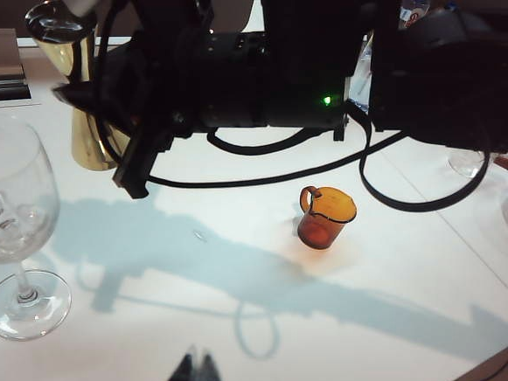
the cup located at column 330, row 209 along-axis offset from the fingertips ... 367mm
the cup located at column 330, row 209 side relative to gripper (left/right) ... right
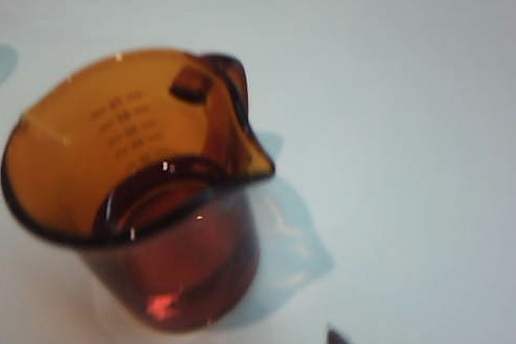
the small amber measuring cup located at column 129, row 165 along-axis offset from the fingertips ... 65mm
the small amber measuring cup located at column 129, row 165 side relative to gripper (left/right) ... left
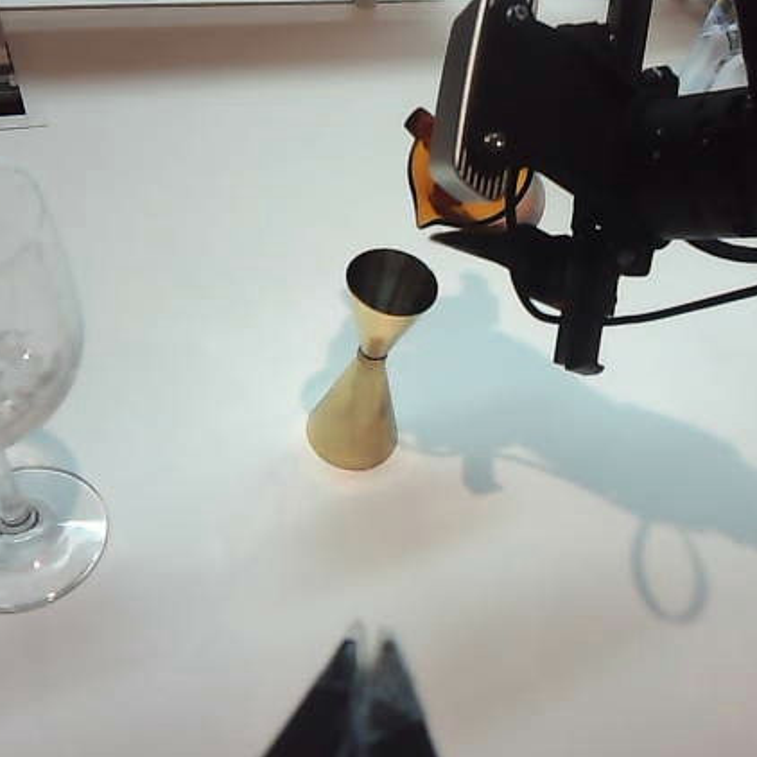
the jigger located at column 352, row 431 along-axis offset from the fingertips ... 295mm
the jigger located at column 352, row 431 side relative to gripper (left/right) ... left
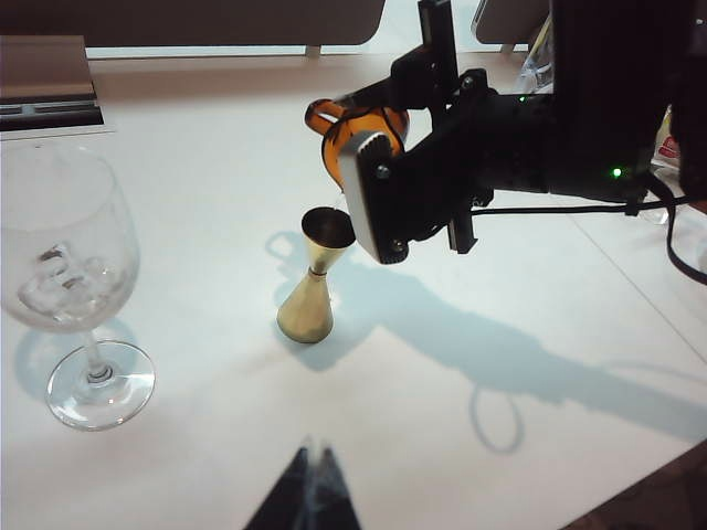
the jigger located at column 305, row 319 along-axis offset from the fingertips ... 295mm
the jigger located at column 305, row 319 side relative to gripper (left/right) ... left
